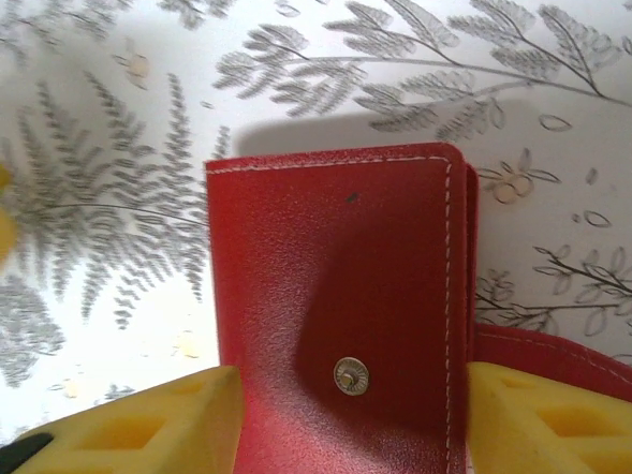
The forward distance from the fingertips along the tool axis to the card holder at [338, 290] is 0.011 meters.
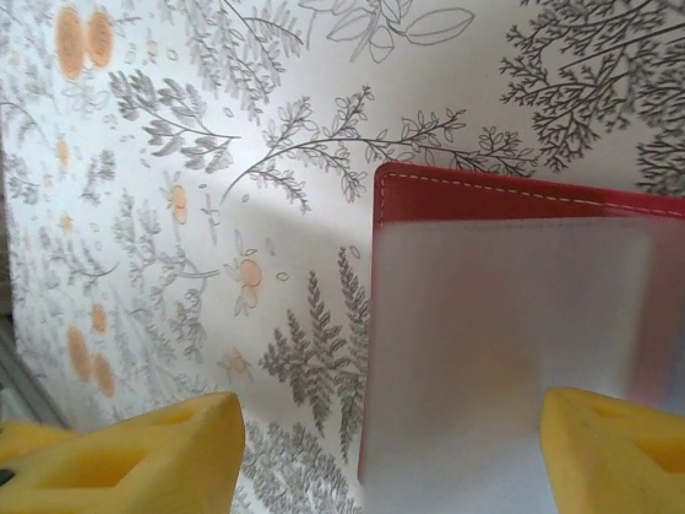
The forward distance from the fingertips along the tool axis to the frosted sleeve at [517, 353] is 0.014 meters.
